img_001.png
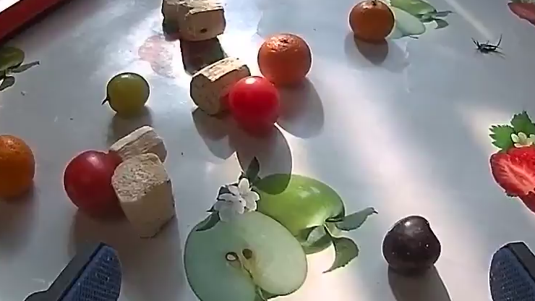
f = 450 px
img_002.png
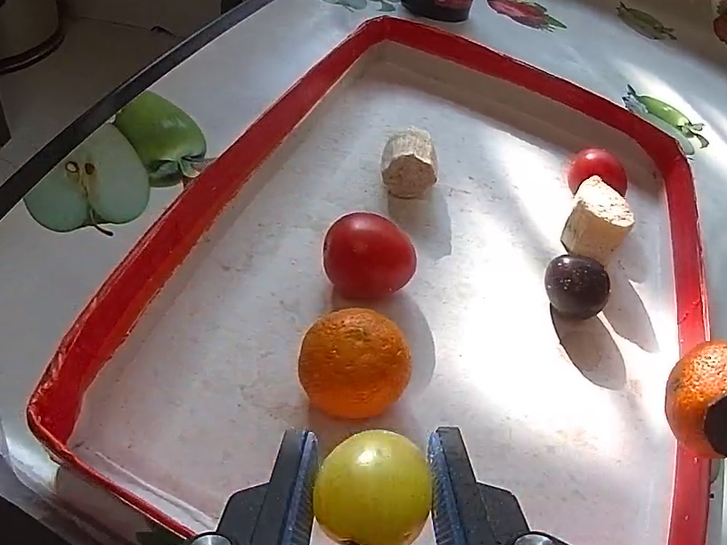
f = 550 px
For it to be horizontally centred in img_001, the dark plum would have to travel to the left.
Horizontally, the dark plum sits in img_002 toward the right.
